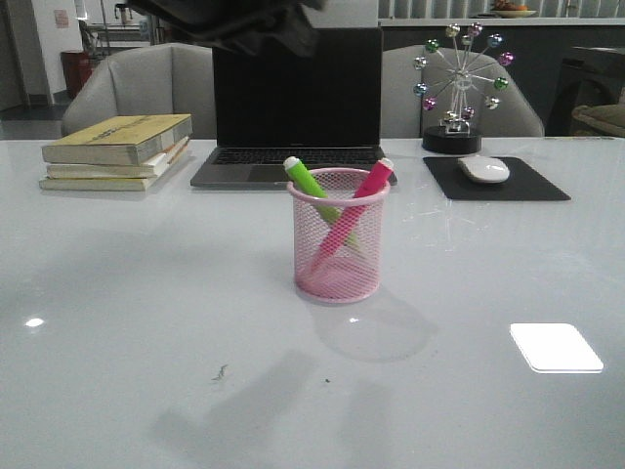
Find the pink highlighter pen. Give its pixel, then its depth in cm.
(369, 185), 41.4 cm
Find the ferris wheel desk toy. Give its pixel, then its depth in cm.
(456, 63), 112.3 cm
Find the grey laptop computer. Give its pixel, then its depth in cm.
(313, 98), 86.6 cm
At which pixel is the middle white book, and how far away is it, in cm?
(62, 171), 69.7 cm
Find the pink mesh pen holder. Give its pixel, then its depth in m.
(339, 244), 0.401 m
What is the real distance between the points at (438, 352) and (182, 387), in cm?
19.1
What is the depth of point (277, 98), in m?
0.868
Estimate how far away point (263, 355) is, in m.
0.367
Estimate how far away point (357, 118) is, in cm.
87.1
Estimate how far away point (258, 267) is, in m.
0.496
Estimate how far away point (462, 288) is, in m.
0.451
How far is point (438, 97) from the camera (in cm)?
112.6
